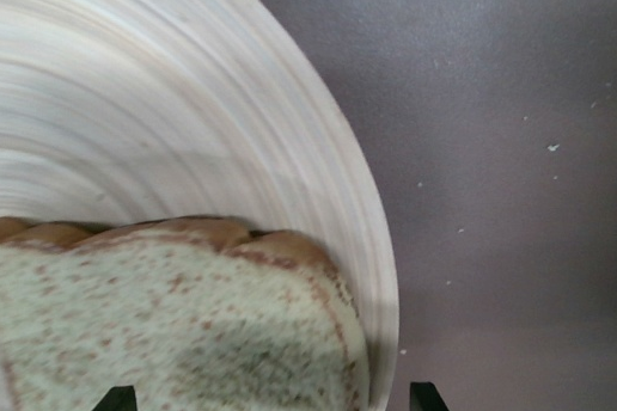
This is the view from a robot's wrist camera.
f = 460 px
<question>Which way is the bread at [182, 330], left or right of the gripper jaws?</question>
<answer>Left.</answer>
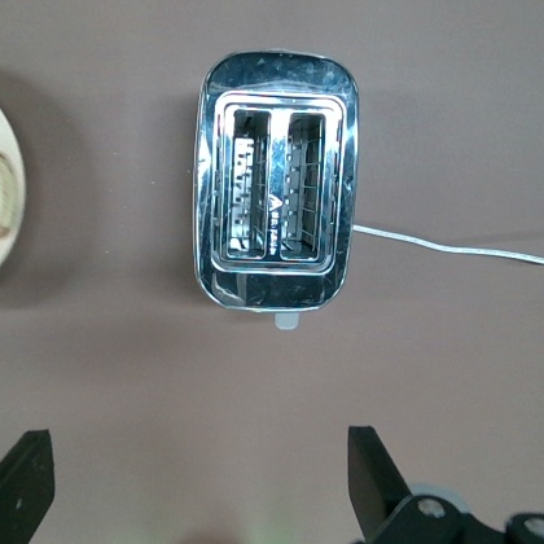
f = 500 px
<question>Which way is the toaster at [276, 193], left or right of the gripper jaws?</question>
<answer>Right.</answer>
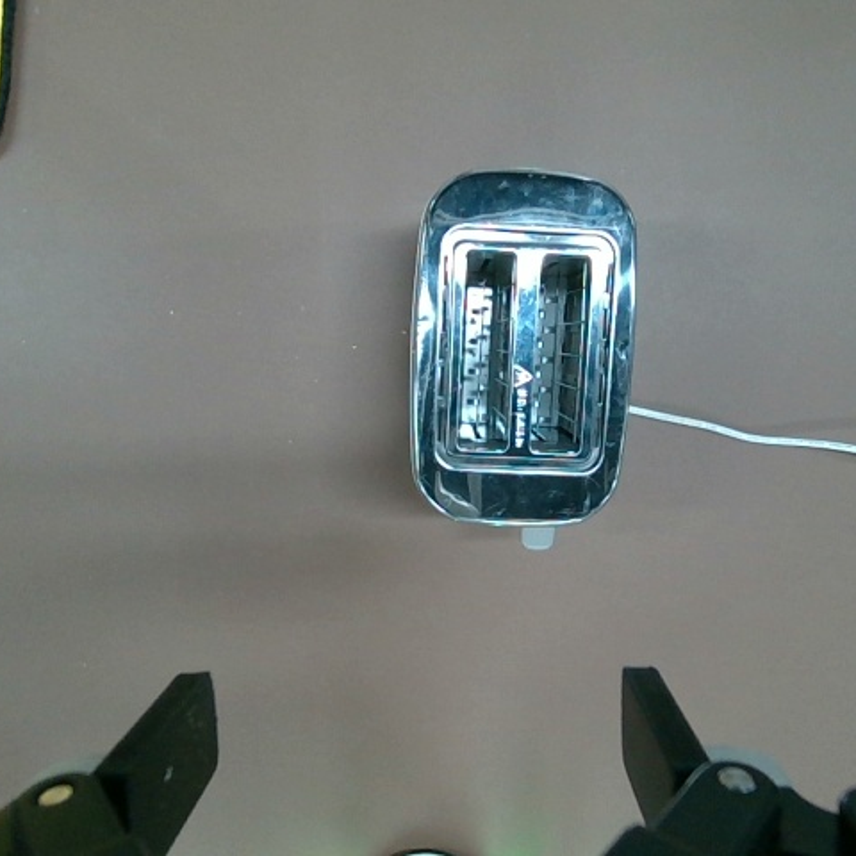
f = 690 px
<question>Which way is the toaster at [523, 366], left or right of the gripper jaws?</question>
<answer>Right.</answer>
